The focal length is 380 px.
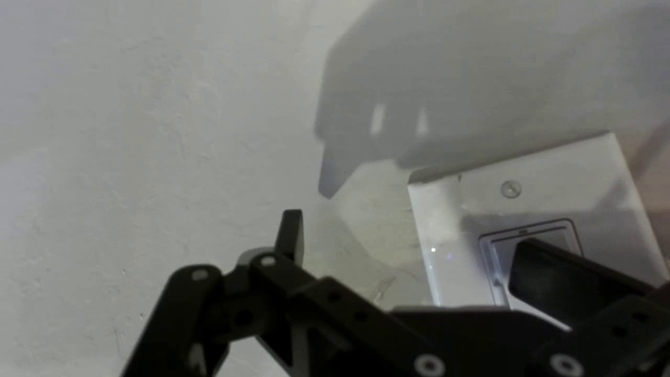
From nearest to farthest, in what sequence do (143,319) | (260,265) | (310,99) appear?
1. (260,265)
2. (310,99)
3. (143,319)

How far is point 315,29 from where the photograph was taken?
0.650ft

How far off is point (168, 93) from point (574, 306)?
8.97 inches

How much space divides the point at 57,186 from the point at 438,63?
0.252 meters

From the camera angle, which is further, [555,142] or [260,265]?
[555,142]

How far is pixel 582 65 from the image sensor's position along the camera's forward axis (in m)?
0.148

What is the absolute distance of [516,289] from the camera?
0.454 feet

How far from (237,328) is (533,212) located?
0.112 metres

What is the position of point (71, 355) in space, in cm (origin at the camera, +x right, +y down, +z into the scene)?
(-15.8, 9.9, 23.0)

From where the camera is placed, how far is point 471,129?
16.1 cm

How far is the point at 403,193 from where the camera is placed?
0.169 metres

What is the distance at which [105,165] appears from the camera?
24.2 centimetres

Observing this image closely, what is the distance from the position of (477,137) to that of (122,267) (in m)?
0.206

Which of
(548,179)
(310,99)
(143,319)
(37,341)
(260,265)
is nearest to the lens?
(260,265)

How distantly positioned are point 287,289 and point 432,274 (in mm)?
74

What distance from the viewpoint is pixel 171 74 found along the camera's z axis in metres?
0.233

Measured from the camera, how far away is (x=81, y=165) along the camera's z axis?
0.821 ft

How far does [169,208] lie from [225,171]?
0.138ft

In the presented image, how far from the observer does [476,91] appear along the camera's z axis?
6.39 inches

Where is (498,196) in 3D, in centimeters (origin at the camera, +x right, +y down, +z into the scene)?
(6.2, 0.2, 14.8)

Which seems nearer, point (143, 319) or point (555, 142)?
point (555, 142)

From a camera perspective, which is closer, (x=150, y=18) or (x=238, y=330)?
(x=238, y=330)

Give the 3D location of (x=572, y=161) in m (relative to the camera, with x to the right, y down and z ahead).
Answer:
(0.086, -0.011, 0.141)
